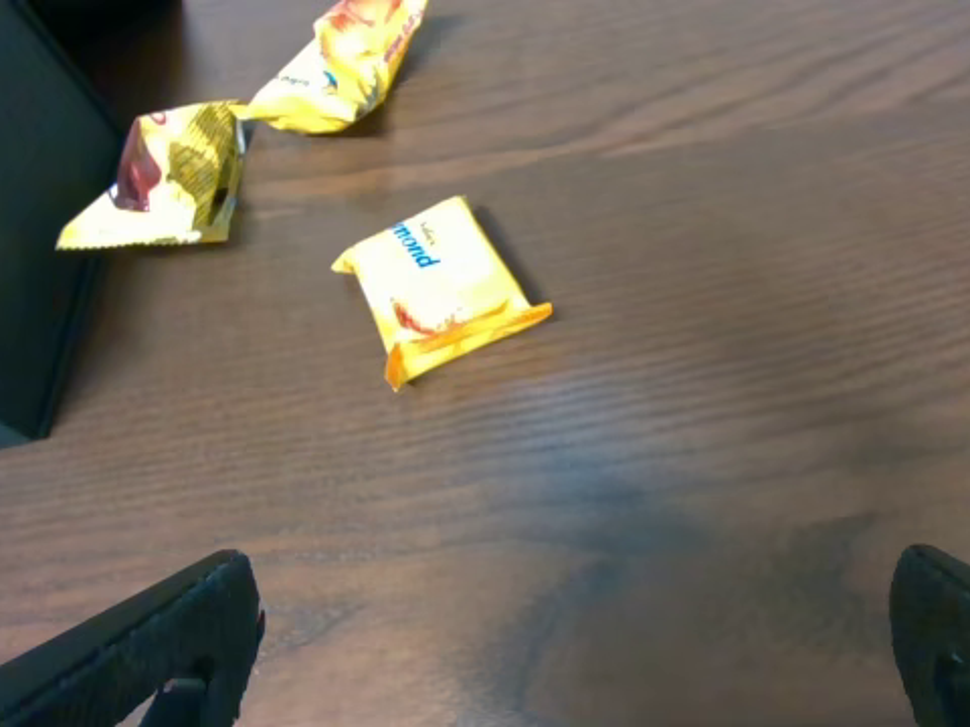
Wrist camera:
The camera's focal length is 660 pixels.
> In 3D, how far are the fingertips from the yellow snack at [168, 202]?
~249 mm
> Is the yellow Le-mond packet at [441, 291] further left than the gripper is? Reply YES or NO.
YES
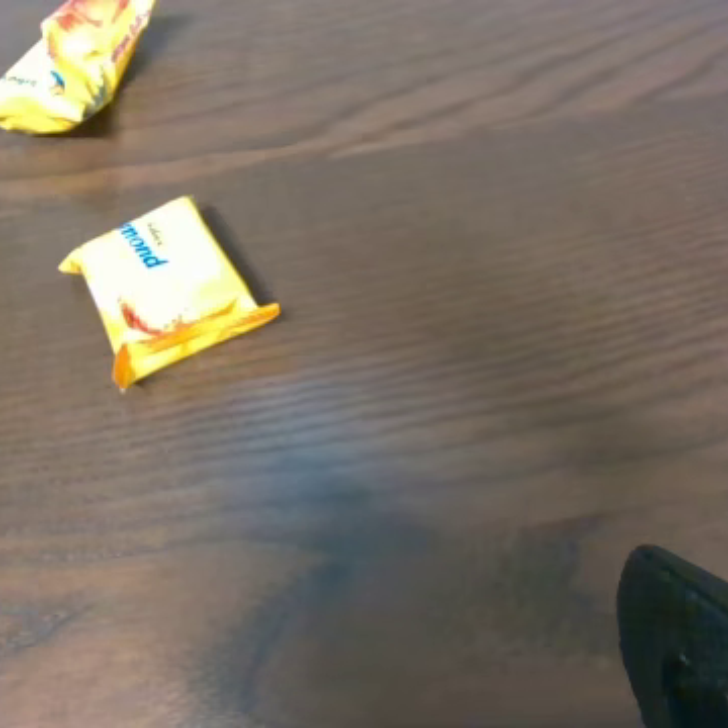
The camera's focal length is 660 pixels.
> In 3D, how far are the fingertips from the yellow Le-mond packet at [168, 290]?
~154 mm
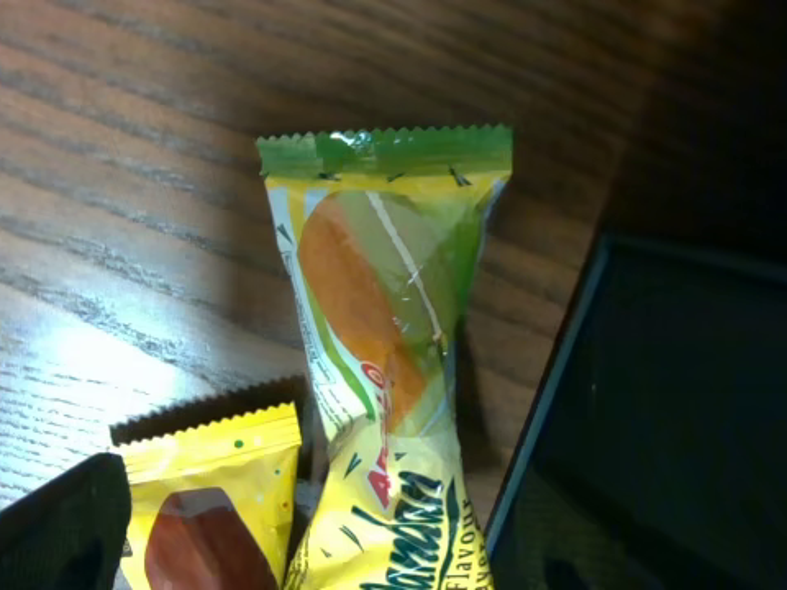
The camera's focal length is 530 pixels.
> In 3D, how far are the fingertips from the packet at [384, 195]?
~61 mm
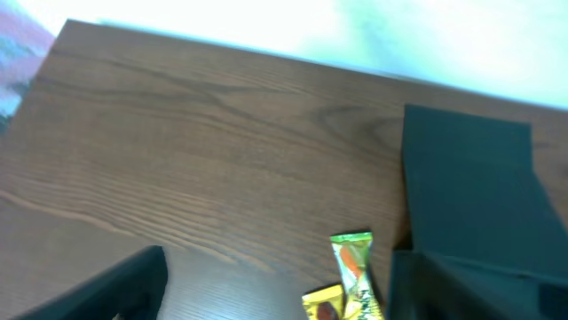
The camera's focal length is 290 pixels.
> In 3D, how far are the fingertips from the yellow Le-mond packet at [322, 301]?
~334 mm
